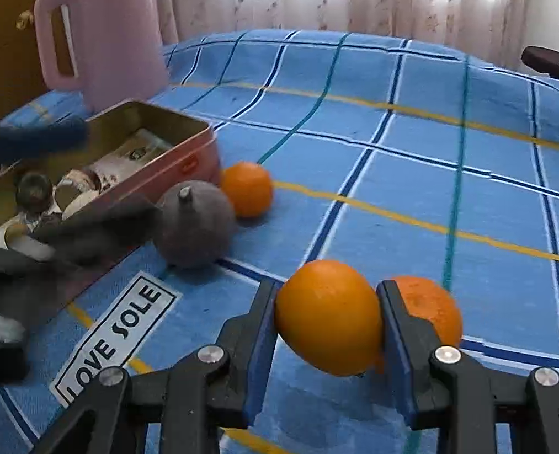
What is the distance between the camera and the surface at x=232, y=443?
approximately 12.2 cm
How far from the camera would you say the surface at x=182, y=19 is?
approximately 91.7 cm
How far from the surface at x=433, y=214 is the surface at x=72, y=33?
approximately 51.0 cm
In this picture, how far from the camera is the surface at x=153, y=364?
approximately 15.3 cm
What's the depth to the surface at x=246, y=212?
approximately 21.9 cm
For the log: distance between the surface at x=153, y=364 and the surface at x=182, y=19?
approximately 108.9 cm
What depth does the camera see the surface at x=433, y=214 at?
approximately 21.0 cm
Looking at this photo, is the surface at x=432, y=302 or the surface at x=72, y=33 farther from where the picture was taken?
the surface at x=72, y=33
